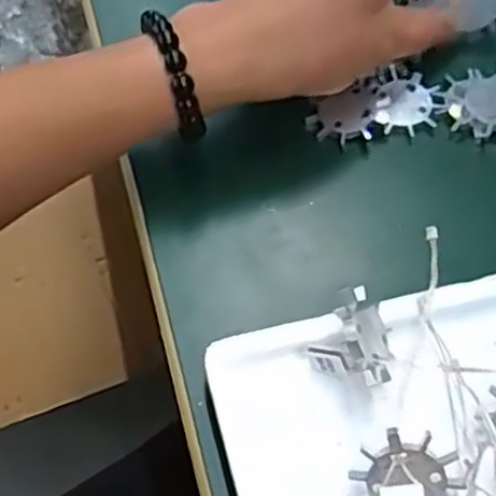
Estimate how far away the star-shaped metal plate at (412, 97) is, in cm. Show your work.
Edges: (375, 108), (443, 108)
Real size ≈ 3.5 cm
Size in the image = 443 - 375 = 68 px
Focal length ≈ 730 px
Depth = focal length · real size / size in the image = 730 · 3.5 / 68 = 37.6 cm
